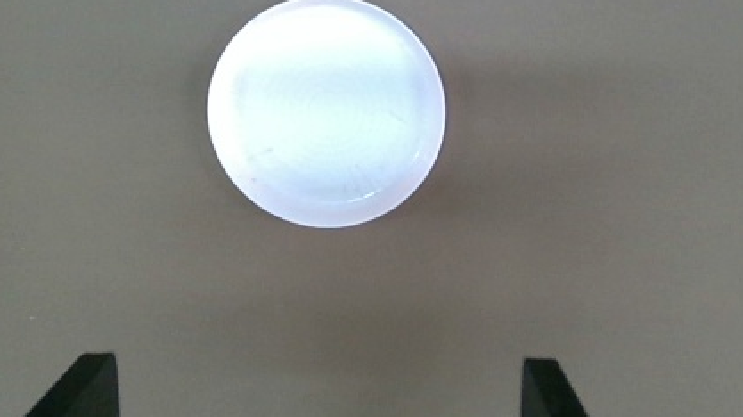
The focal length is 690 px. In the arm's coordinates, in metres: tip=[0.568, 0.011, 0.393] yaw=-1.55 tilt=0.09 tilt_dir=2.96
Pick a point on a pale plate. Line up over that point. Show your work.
Pale plate: pixel (326, 109)
Spot straight below the gripper: (361, 102)
Error right in the image: about -0.027 m
Error up in the image: about -0.005 m
Image right, in the arm's axes = (cos(yaw), sin(yaw)) = (cos(-1.55), sin(-1.55)) = (0.021, -1.000)
Image up, in the arm's axes = (-sin(yaw), cos(yaw)) = (1.000, 0.021)
Move = error right * image right + error up * image up = -0.027 * (0.021, -1.000) + (-0.005) * (1.000, 0.021) = (-0.006, 0.027) m
Target = tip + move = (0.568, 0.011) + (-0.006, 0.027) = (0.562, 0.038) m
Length of the move = sqrt((-0.006)^2 + 0.027^2) = 0.028 m
Lined up already (within 0.02 m)? 0.028 >= 0.02, so no
